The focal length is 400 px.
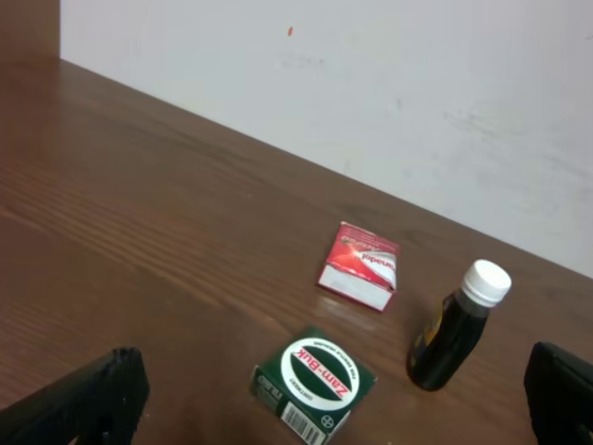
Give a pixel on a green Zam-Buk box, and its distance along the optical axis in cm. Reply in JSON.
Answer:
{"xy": [314, 380], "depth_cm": 25.9}

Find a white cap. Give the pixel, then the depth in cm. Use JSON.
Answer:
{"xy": [488, 283], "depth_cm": 26.6}

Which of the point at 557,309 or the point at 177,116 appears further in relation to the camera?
the point at 177,116

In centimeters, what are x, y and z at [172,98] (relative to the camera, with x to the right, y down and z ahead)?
(-19.0, -19.2, 63.4)

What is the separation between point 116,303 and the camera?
0.994 ft

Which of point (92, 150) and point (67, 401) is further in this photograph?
point (92, 150)

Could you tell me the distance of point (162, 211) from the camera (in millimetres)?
412

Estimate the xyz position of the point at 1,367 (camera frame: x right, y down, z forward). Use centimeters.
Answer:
(-17.0, 8.4, 24.4)

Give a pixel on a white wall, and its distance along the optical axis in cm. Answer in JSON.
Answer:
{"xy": [423, 100], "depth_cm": 52.3}

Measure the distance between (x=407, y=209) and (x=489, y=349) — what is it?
250mm

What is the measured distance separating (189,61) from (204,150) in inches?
5.89

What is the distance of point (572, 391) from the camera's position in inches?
2.88

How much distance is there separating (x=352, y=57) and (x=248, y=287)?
34.1 cm

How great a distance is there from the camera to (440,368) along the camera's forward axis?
0.301m

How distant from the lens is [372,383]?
0.918ft

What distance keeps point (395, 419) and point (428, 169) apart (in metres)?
0.374

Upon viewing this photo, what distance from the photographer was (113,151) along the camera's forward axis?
0.479 m

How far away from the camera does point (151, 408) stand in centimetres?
24.6

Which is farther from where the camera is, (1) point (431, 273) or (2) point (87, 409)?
(1) point (431, 273)

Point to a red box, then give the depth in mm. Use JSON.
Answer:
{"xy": [360, 265], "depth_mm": 370}

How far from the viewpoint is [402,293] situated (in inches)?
16.20
